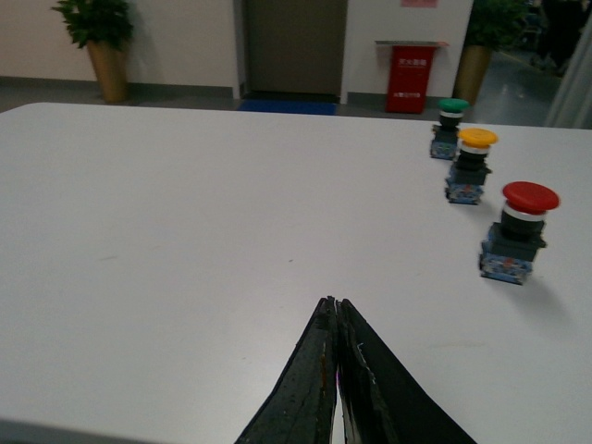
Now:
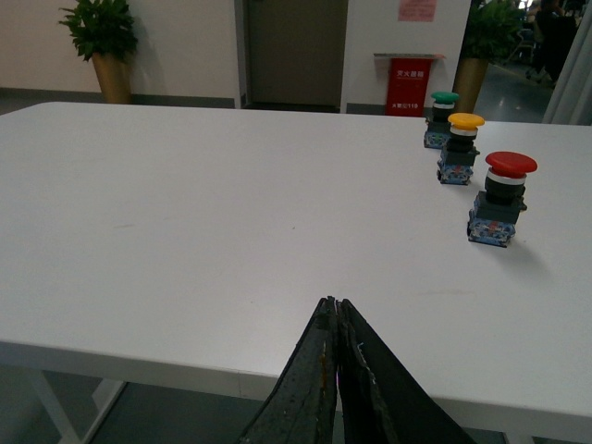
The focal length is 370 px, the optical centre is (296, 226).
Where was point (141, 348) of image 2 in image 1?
[120, 418]
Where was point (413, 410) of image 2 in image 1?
on the gripper
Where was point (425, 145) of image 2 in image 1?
[432, 155]
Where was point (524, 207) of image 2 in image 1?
[542, 244]
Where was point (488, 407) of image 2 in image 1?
out of view
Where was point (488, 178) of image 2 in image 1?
[504, 212]
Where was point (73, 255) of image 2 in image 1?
[51, 295]
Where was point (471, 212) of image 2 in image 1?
[483, 244]
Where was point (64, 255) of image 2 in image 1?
[41, 295]
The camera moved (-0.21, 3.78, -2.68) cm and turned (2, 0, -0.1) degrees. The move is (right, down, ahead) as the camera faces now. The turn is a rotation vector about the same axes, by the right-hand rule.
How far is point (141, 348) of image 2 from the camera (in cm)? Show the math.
Same point in image 1: (120, 418)
Lens distortion: small
With the camera's turn undone = (120, 418) rotated by (-2, 0, 0.1) degrees = (116, 434)
Parallax in y = 434 - 348 = 86 px
Pixels from centre = 434 - 226 = 208 px
Depth = (focal length · move down - pixels from centre · move ahead) / parallax = (370 · 3.78 - 208 · (-2.68)) / 86 = (1398.6 - (-557.44)) / 86 = 1956.04 / 86 = 22.7 cm
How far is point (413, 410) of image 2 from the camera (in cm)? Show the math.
Same point in image 1: it moves with the camera, so can't triangulate
Estimated depth ≈ 6.3 cm
